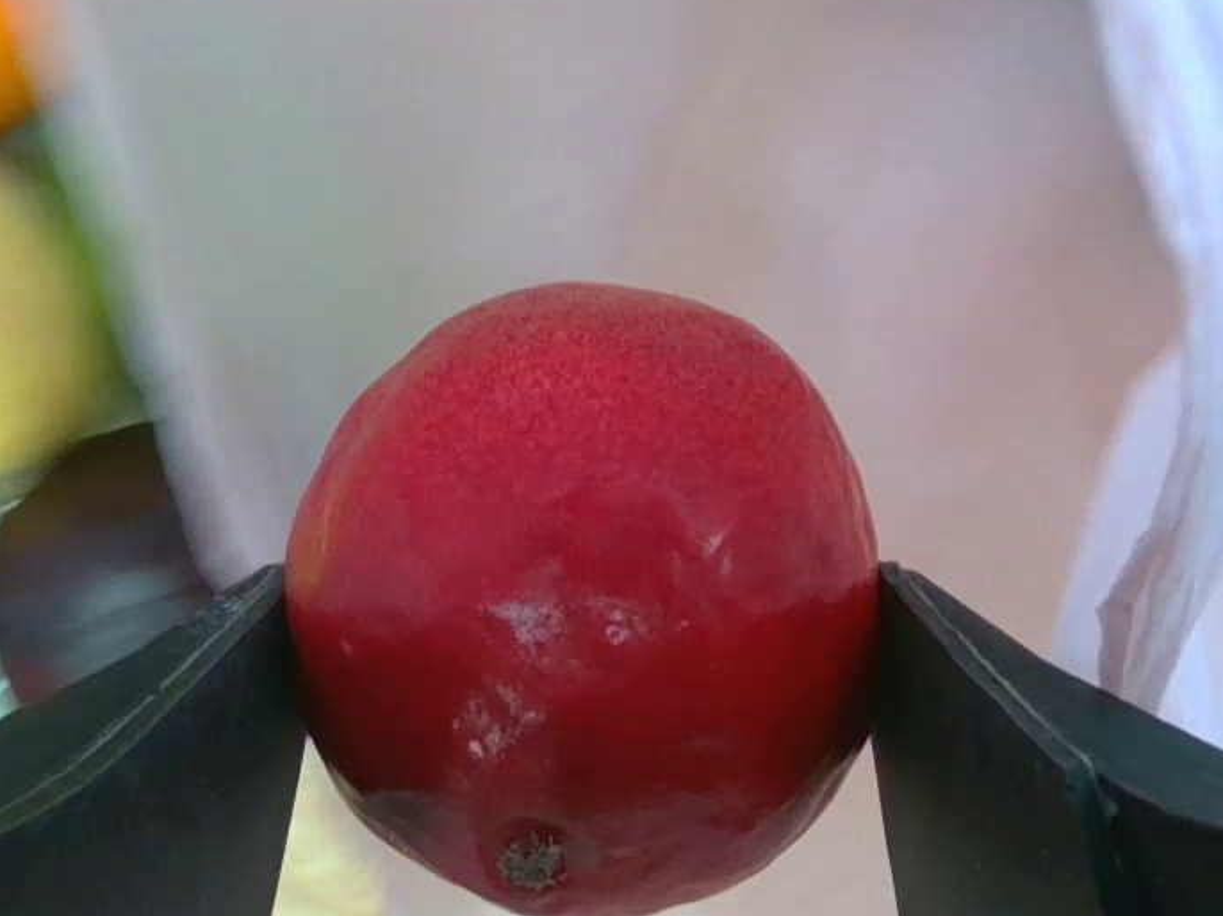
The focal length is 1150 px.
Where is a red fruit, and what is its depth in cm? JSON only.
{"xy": [583, 569], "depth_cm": 11.5}
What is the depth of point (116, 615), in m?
0.200
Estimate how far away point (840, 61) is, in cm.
26.4
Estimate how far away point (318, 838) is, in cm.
28.1
